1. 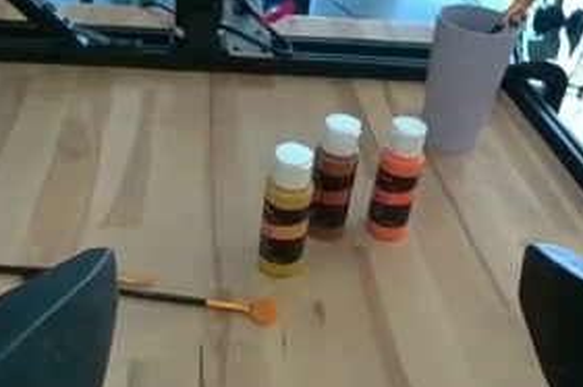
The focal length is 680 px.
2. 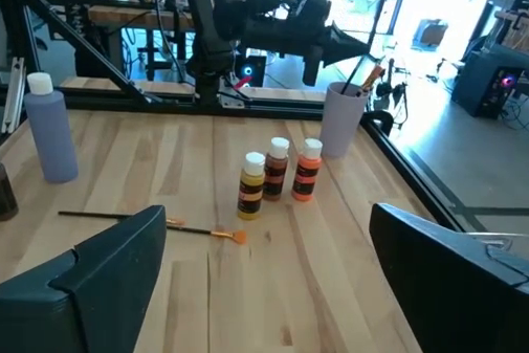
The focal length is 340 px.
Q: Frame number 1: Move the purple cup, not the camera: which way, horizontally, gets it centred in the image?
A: Left.
